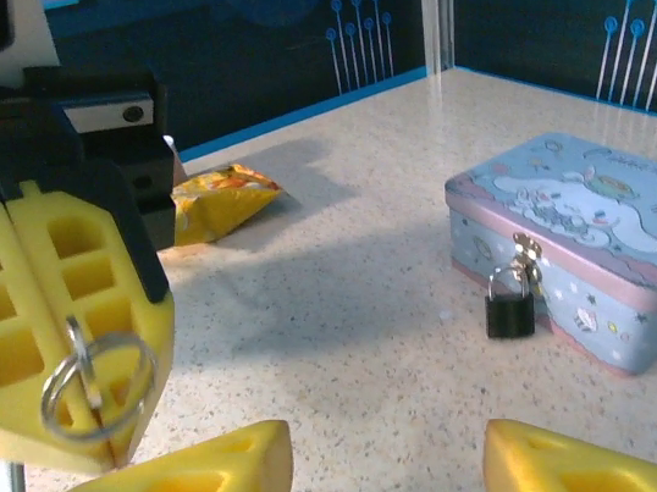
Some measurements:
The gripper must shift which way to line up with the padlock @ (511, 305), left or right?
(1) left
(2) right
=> 2
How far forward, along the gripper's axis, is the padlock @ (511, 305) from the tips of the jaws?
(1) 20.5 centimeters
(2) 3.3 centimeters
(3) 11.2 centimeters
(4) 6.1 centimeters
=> 1
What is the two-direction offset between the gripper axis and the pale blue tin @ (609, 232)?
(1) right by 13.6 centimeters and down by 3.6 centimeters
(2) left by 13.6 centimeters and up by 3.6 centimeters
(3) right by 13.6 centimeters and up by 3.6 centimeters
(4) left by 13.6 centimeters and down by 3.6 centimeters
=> 1
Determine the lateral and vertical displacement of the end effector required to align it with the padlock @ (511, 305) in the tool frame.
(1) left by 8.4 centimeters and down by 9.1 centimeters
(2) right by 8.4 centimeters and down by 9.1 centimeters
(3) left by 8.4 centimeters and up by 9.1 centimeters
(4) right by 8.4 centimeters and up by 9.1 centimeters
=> 2
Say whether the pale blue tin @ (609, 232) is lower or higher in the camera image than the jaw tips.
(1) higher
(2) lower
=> 1
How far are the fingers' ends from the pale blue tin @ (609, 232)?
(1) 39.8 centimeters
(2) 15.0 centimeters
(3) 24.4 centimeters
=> 3
